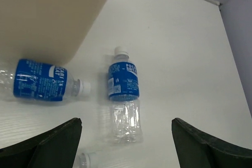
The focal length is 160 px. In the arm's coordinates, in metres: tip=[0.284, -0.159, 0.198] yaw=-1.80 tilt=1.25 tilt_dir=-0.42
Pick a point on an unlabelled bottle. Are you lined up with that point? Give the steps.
Unlabelled bottle: pixel (85, 161)
Spot straight below the gripper: (80, 137)
Offset right in the picture ≈ 0.003 m
Offset up in the picture ≈ -0.041 m
Picture right, in the arm's axes = (cos(yaw), sin(yaw)) = (cos(-1.80), sin(-1.80)) = (-0.227, -0.974)
Picture up, in the arm's axes = (-sin(yaw), cos(yaw)) = (0.974, -0.227)
Move = offset right × picture right + offset up × picture up = 0.003 × (-0.227, -0.974) + (-0.041) × (0.974, -0.227) = (-0.041, 0.006) m
Target = tip + move = (0.284, -0.159) + (-0.041, 0.006) = (0.243, -0.153) m
Distance to move = √((-0.041)² + 0.006²) = 0.041 m
Lined up (within 0.02 m)? 0.041 ≥ 0.02, so no
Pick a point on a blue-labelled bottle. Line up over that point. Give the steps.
Blue-labelled bottle: pixel (38, 80)
Spot straight below the gripper: (80, 137)
Offset right in the picture ≈ -0.081 m
Offset up in the picture ≈ 0.073 m
Picture right, in the arm's axes = (cos(yaw), sin(yaw)) = (cos(-1.80), sin(-1.80)) = (-0.227, -0.974)
Picture up, in the arm's axes = (-sin(yaw), cos(yaw)) = (0.974, -0.227)
Move = offset right × picture right + offset up × picture up = -0.081 × (-0.227, -0.974) + 0.073 × (0.974, -0.227) = (0.089, 0.062) m
Target = tip + move = (0.284, -0.159) + (0.089, 0.062) = (0.373, -0.097) m
Distance to move = √(0.089² + 0.062²) = 0.108 m
Lined up already (within 0.02 m)? 0.108 ≥ 0.02, so no
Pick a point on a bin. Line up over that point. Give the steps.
Bin: pixel (44, 25)
Spot straight below the gripper: (80, 137)
Offset right in the picture ≈ -0.082 m
Offset up in the picture ≈ 0.114 m
Picture right, in the arm's axes = (cos(yaw), sin(yaw)) = (cos(-1.80), sin(-1.80)) = (-0.227, -0.974)
Picture up, in the arm's axes = (-sin(yaw), cos(yaw)) = (0.974, -0.227)
Move = offset right × picture right + offset up × picture up = -0.082 × (-0.227, -0.974) + 0.114 × (0.974, -0.227) = (0.130, 0.054) m
Target = tip + move = (0.284, -0.159) + (0.130, 0.054) = (0.414, -0.105) m
Distance to move = √(0.130² + 0.054²) = 0.141 m
Lined up already (within 0.02 m)? 0.141 ≥ 0.02, so no
